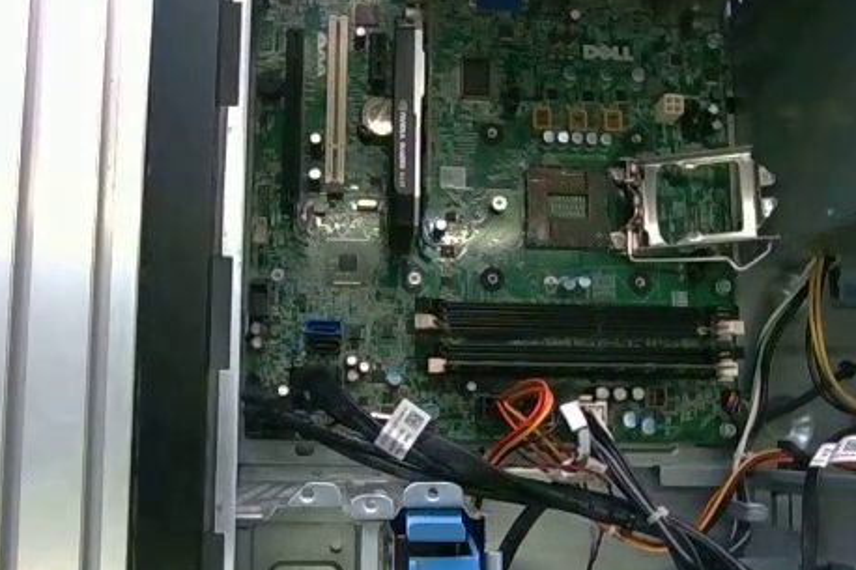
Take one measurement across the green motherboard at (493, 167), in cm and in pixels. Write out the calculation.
Real size ≈ 21.9 cm
Opposite edges: (490, 438), (495, 12)
Apparent size = sqrt((495 - 490)^2 + (438 - 12)^2) = 426 px
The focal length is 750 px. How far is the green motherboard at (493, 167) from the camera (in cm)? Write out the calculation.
Depth = focal length * real size / apparent size = 750 * 21.9 / 426 = 38.6 cm
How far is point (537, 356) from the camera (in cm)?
35.2
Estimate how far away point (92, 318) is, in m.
0.371
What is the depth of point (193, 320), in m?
0.201
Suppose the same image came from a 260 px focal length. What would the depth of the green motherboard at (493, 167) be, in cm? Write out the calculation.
Depth = focal length * real size / apparent size = 260 * 21.9 / 426 = 13.4 cm
